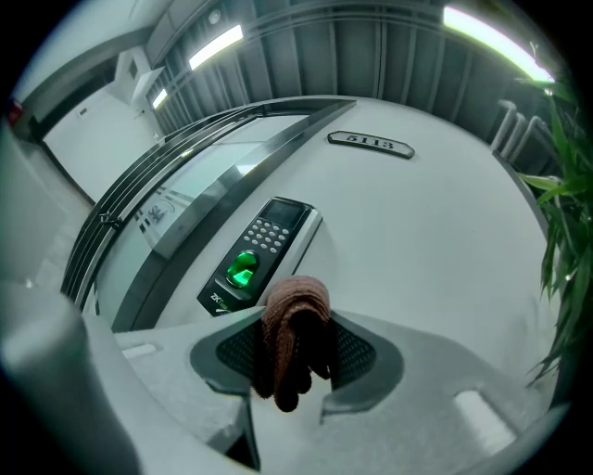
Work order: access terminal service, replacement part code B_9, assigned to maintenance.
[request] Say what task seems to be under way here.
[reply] Possibly operating a door access keypad
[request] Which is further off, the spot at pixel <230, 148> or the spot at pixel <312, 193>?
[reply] the spot at pixel <230, 148>
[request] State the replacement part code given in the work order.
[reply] The replacement part code is B_9.
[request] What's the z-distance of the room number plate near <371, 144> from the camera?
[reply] approx. 33.5 centimeters
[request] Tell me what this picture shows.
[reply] A gripper holding a brown, textured item is in front of a white wall with a black keypad device that has a glowing green panel.
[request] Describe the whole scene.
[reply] A fisheye view looks past a gripper with a brown, textured item between its jaws toward a white wall. On the wall are a black and silver keypad device with a glowing green panel and a small number plate, with a metal-framed glass door or window to the left. Green leaves hang at the right, and bright strip lights run along a dark, ribbed ceiling.
